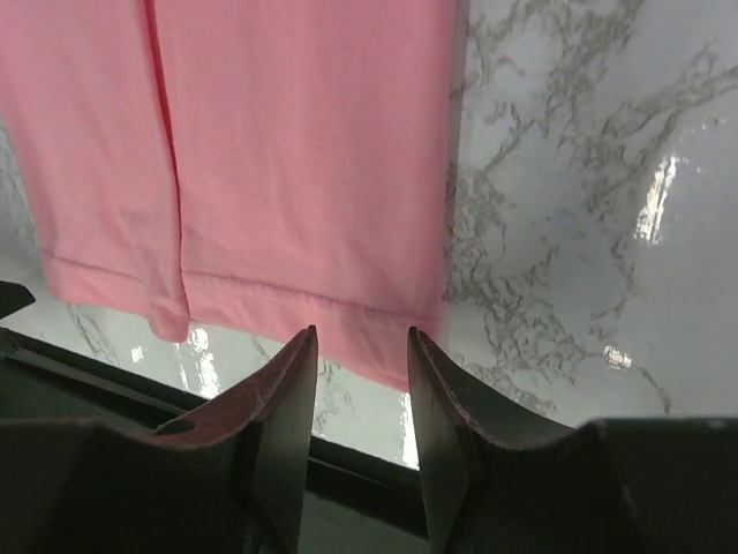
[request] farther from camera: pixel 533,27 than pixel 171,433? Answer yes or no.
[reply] Yes.
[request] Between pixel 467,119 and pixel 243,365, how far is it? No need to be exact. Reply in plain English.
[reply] Straight-line distance, pixel 243,365 to pixel 467,119: 15 cm.
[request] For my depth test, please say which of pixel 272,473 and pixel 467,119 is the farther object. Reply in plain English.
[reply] Given pixel 272,473 and pixel 467,119, the farther one from the lens is pixel 467,119.
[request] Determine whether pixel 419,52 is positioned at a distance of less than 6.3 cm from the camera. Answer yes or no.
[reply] No.
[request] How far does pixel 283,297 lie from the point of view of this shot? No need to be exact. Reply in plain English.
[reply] From where the picture was taken, pixel 283,297 is about 18 cm away.
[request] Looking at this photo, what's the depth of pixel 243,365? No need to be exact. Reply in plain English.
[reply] In this image, the depth of pixel 243,365 is roughly 21 cm.
